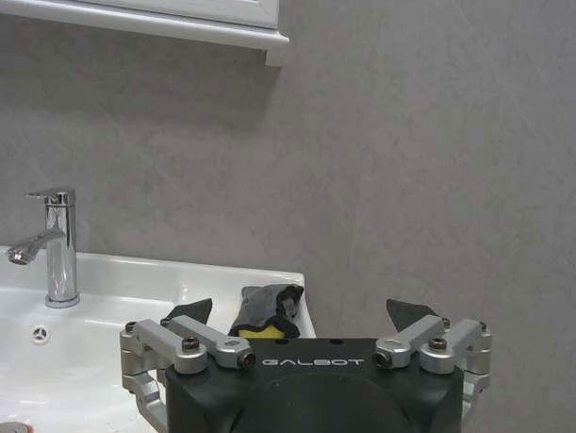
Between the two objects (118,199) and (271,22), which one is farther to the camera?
(118,199)

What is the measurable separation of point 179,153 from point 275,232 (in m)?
0.218

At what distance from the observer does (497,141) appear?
0.647m

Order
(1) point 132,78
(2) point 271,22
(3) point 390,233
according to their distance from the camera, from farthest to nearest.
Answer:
(3) point 390,233 → (1) point 132,78 → (2) point 271,22

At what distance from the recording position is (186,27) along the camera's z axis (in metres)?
0.492

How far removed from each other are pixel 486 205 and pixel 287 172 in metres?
0.366

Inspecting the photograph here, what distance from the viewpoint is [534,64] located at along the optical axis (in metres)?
0.629

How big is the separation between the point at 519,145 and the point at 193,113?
571mm

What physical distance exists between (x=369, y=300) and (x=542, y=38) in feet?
1.782

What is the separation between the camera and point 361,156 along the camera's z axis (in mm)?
649

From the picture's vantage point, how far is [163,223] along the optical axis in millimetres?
644

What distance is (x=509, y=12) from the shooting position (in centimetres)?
61.5

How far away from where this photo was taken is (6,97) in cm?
59.0

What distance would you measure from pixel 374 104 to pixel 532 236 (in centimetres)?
37.9

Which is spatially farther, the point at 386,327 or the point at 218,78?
the point at 386,327

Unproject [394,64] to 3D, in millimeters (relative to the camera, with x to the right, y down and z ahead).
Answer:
(180, -257, 623)

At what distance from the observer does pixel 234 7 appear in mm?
494

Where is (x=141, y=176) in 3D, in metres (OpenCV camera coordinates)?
(-0.252, -0.068, 0.628)

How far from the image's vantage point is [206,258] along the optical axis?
2.173 ft

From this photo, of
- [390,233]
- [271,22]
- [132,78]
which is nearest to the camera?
[271,22]

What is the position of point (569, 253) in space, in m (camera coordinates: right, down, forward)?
(0.522, 0.068, 0.680)

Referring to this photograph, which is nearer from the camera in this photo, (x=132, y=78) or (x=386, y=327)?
(x=132, y=78)

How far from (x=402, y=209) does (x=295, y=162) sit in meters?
0.211
